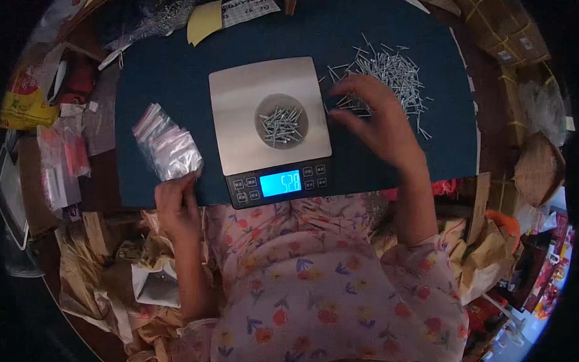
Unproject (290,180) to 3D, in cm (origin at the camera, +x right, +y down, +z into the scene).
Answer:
(0.2, -0.1, 29.4)

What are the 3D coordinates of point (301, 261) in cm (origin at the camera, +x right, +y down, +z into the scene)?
(2.0, 13.0, 29.2)

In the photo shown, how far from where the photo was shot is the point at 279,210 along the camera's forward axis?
41.7cm

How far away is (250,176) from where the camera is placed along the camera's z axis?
0.282 metres

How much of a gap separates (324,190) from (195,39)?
0.352 meters

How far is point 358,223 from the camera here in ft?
1.232

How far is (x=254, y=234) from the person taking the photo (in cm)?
36.9

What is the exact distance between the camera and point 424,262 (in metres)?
0.222

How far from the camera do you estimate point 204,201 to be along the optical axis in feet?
1.006

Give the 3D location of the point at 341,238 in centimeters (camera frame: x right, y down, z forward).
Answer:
(10.0, 11.0, 35.1)

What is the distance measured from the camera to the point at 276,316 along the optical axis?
8.08 inches

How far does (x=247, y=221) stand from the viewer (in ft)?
1.221

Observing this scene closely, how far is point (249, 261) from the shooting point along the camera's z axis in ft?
1.101
